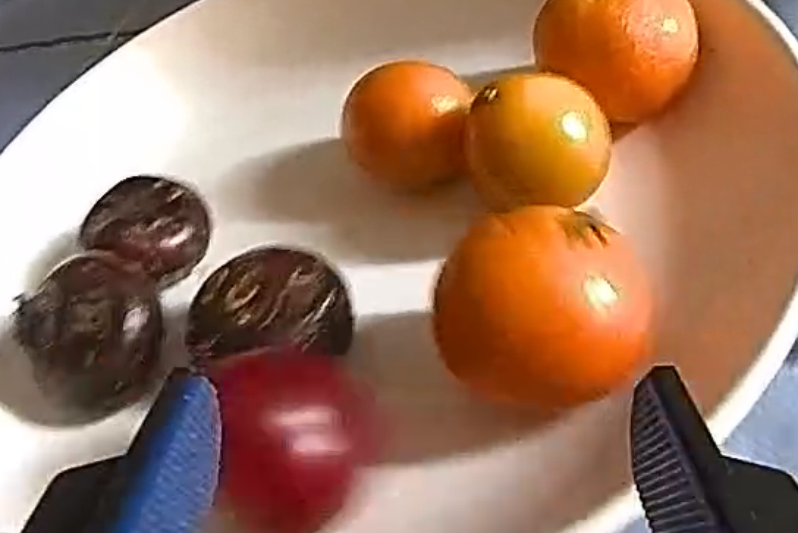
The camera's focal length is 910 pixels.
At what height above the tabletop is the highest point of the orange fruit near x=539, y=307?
47 millimetres
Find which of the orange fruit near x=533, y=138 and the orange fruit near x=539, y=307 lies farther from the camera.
the orange fruit near x=533, y=138
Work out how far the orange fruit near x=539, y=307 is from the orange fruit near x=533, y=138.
59 millimetres
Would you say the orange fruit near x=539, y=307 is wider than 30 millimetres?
yes
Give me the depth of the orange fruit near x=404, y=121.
243 millimetres
